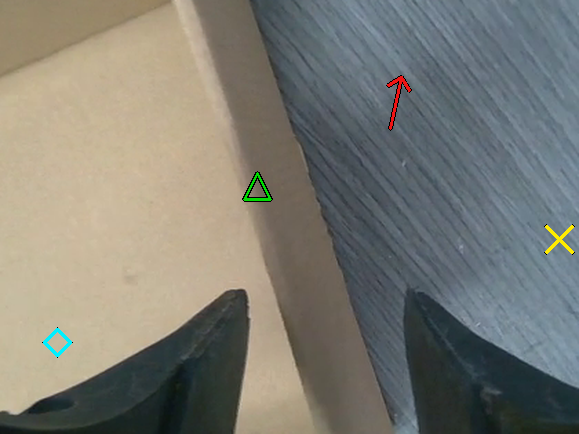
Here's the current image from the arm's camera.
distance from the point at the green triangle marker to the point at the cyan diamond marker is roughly 14.6 cm
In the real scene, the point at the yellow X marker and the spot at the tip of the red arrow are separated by 7.6 cm, point to point.
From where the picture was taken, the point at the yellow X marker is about 17.6 cm away.
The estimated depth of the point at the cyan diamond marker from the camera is 23.3 cm.
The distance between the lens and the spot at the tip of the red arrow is 17.9 cm.
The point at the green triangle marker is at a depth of 13.6 cm.
